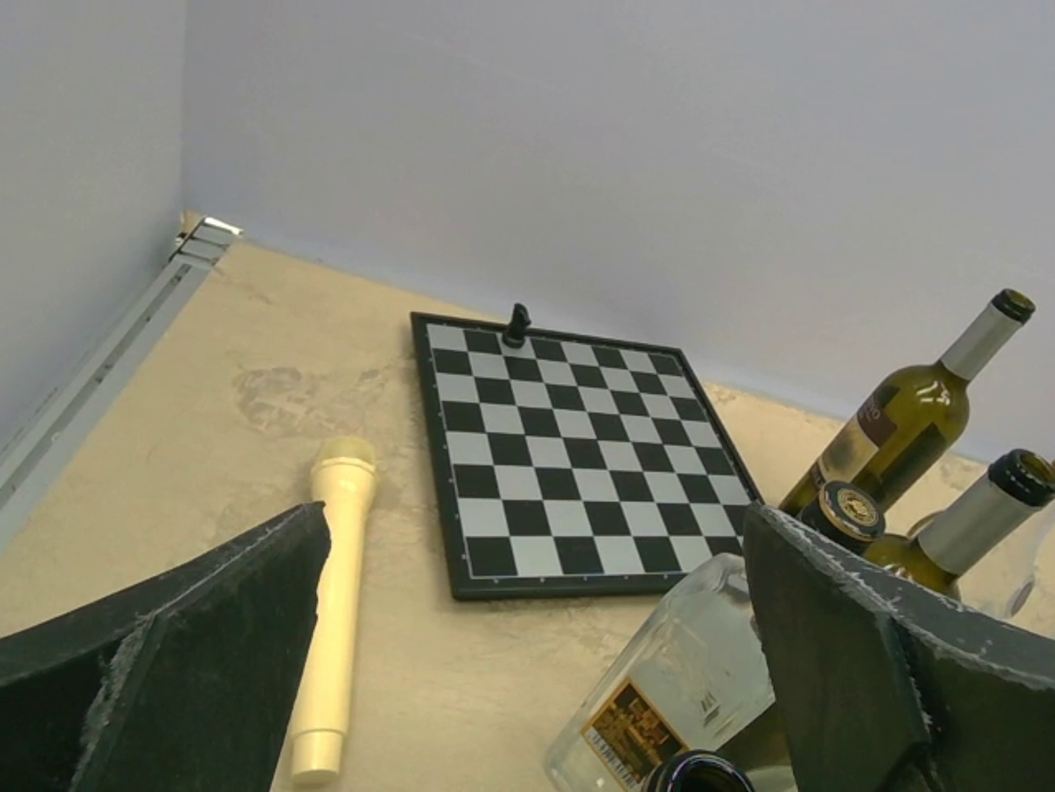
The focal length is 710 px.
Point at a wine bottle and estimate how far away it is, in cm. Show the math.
Location: (904, 428)
Edges: (882, 383), (949, 444)
Size in pixels = √((949 − 882)² + (444 − 383)²) = 91 px
Real size ≈ 7.0 cm
Distance = focal length × real size ÷ size in pixels = 710 × 7.0 ÷ 91 = 54.6 cm
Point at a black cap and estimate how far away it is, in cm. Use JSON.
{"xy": [1021, 474], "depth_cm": 33.3}
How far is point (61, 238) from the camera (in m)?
0.515
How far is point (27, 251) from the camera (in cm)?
48.0
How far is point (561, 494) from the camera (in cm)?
59.0
